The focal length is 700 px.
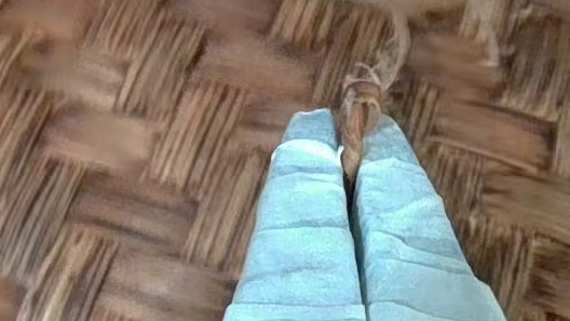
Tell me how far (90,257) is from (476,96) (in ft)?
0.291

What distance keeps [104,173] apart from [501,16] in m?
0.096

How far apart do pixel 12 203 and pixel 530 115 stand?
111 millimetres

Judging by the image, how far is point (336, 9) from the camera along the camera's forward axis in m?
0.162

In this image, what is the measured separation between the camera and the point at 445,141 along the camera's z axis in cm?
14.9

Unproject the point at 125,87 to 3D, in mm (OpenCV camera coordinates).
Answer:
(-35, -16, 153)

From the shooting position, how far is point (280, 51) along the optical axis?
15.7 centimetres

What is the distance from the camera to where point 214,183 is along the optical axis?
0.144 m

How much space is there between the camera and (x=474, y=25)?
0.161 m

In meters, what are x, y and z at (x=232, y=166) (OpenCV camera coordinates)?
(-0.011, 0.001, 0.146)

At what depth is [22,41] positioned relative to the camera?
0.518ft

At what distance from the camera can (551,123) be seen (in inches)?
5.93

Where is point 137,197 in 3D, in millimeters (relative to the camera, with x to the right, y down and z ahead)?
(-30, 7, 143)

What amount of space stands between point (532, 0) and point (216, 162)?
83mm

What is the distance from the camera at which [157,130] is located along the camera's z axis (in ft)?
0.490

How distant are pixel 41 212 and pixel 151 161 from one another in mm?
24

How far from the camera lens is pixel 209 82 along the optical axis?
15.4cm
